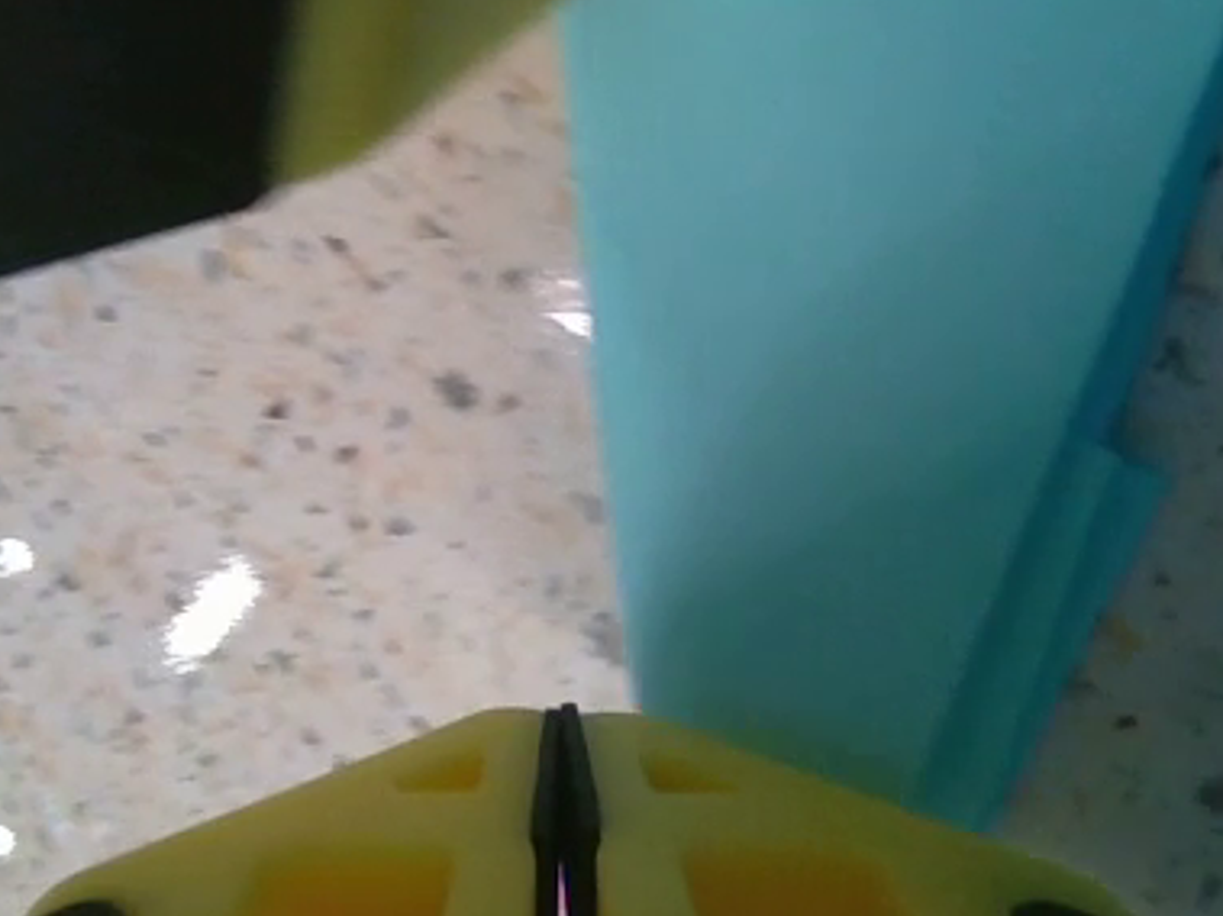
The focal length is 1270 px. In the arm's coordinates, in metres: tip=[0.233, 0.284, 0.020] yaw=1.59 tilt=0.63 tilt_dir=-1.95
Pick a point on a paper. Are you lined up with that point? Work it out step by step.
Paper: at (927, 162)
Going straight down, the gripper lands at: (646, 699)
Gap right in the picture ≈ 0.021 m
Gap up in the picture ≈ 0.045 m
Picture right, in the arm's axes = (cos(yaw), sin(yaw)) = (cos(1.59), sin(1.59)) = (-0.019, 1.000)
Picture up, in the arm's axes = (-sin(yaw), cos(yaw)) = (-1.000, -0.019)
Move = gap right × picture right + gap up × picture up = 0.021 × (-0.019, 1.000) + 0.045 × (-1.000, -0.019) = (-0.045, 0.020) m
Target = tip + move = (0.233, 0.284) + (-0.045, 0.020) = (0.188, 0.304) m
Length of the move = √((-0.045)² + 0.020²) = 0.049 m
Lined up (within 0.02 m)? 0.049 ≥ 0.02, so no
